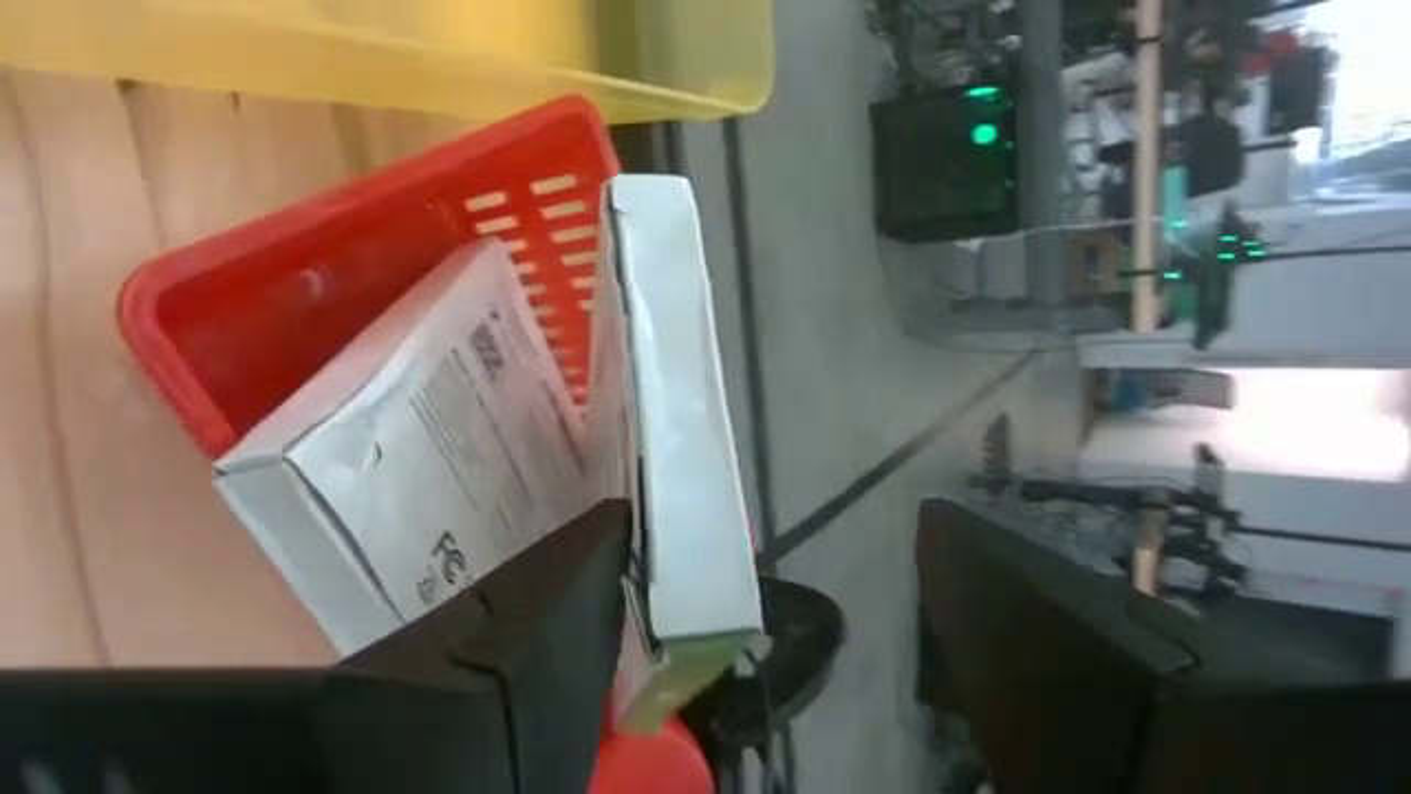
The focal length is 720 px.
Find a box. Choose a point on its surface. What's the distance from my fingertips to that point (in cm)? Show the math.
Where the fingertips would meet: pixel (780, 523), depth ≈ 10.9 cm
Box: pixel (664, 462), depth ≈ 10.6 cm
Ahead = object depth - fingertip depth = 10.6 - 10.9 = -0.3 cm
Right of the fingertips ≈ -1.7 cm
Down from the fingertips ≈ -1.0 cm
Straight-line distance = sqrt(ahead^2 + right^2 + down^2) = sqrt((-0.3)^2 + (-1.7)^2 + (-1.0)^2) = 2.0 cm
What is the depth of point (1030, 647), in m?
0.076
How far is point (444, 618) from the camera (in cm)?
6.7
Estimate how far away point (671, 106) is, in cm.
20.1
